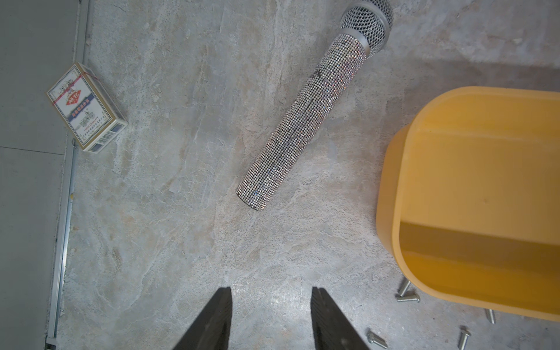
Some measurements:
### Along the gripper frame's vertical axis, how far is the glittery microphone from where the gripper points?
Roughly 5.1 inches up.

### how far left or right do the fingers have to go to be in line with the yellow storage box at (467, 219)
Approximately 8.4 inches right.

### Should you shift left or right to be lined up with the glittery microphone?
Confirmed: right.

### What's the forward offset of the yellow storage box from the fingertips along the tool axis?
4.4 inches from the fingertips.

